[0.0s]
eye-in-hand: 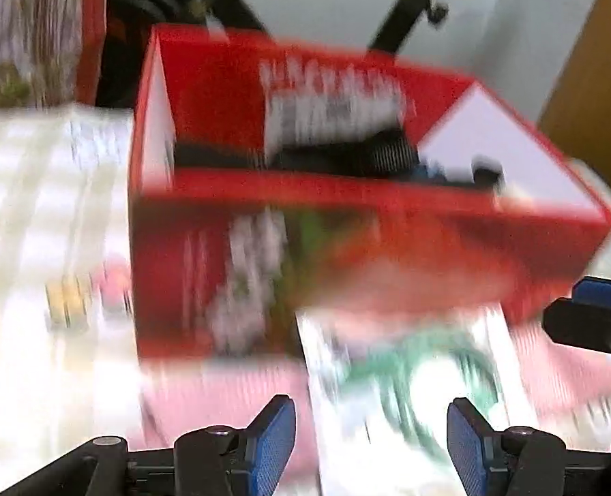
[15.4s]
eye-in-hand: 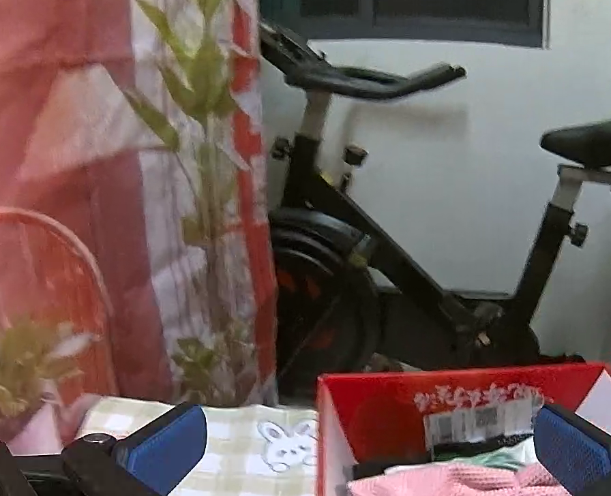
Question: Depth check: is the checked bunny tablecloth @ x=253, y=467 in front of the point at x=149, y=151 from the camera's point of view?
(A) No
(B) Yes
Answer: (B) Yes

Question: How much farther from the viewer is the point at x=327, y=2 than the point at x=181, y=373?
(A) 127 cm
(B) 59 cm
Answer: (B) 59 cm

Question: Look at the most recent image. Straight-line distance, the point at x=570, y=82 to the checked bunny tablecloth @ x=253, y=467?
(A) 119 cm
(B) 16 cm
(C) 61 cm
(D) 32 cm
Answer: (A) 119 cm

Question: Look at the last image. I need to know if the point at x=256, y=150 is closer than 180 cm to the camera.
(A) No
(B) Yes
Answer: (B) Yes

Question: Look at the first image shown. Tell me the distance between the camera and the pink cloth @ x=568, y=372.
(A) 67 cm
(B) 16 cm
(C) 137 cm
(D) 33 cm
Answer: (D) 33 cm

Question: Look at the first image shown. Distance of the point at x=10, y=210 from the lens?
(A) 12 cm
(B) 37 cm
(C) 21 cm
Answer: (B) 37 cm

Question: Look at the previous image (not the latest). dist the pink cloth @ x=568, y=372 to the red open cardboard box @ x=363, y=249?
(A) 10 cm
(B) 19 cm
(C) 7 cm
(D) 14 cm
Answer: (B) 19 cm

